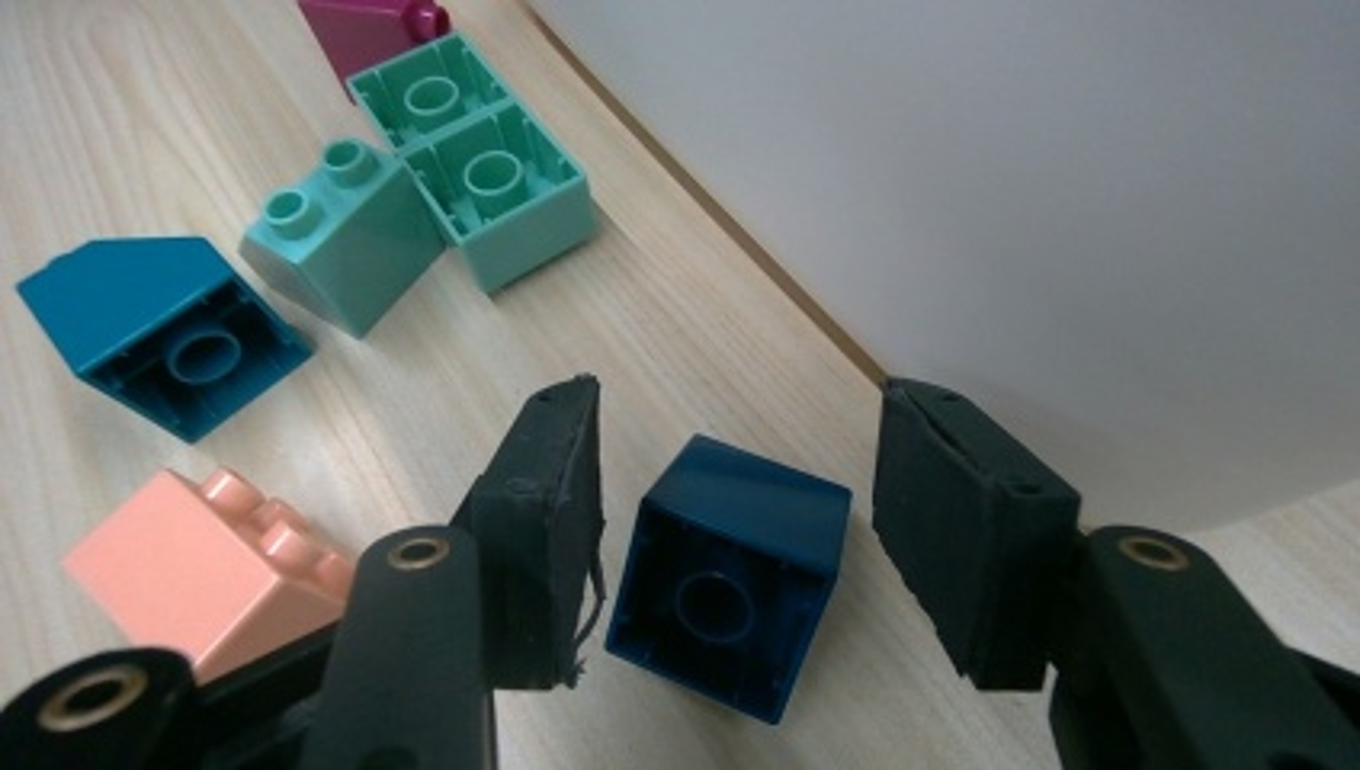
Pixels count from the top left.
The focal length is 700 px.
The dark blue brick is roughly 31 mm across.
